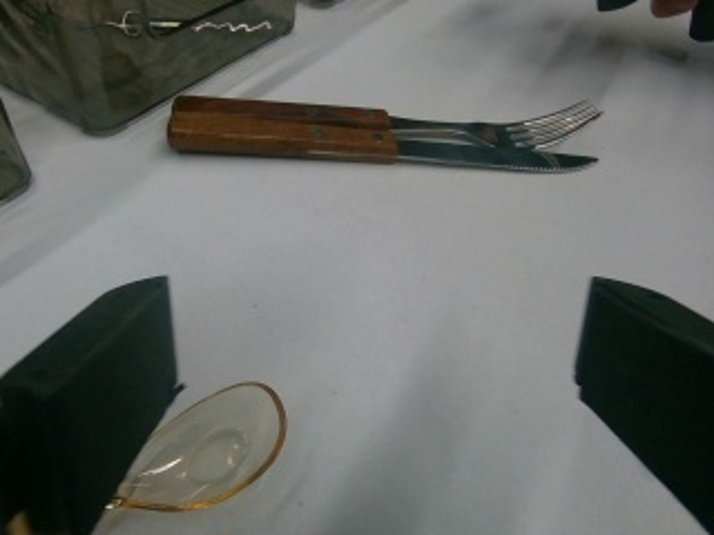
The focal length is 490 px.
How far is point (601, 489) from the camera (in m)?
0.14
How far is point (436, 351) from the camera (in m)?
0.16
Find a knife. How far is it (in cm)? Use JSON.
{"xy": [215, 132], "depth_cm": 20.1}
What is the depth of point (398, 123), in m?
0.23
